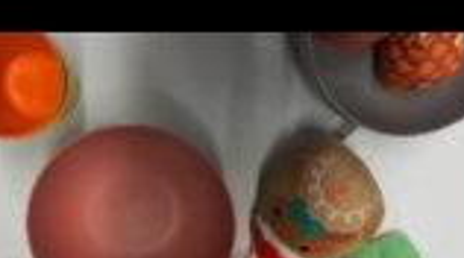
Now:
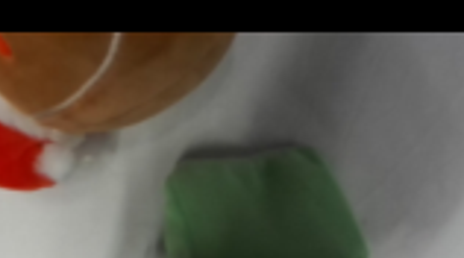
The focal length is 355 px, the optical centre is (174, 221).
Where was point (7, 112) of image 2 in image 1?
out of view
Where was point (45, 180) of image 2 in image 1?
out of view
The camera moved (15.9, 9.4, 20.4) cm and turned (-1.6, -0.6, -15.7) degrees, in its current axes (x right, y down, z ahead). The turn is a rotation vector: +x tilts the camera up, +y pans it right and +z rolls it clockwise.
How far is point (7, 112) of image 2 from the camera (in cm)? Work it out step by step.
Same point in image 1: out of view, so can't triangulate
Estimated depth ~ 11.1 cm
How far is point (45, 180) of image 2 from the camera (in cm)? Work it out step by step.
Same point in image 1: out of view, so can't triangulate
Estimated depth ~ 12.4 cm
